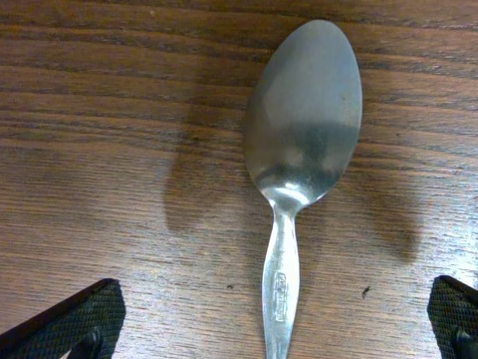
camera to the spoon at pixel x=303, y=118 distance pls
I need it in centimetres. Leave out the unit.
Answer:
7.5
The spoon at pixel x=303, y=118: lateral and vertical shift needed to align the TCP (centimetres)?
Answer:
0.7 to the right / 5.2 up
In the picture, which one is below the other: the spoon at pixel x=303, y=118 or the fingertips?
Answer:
the fingertips
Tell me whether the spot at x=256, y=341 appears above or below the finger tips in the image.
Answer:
below
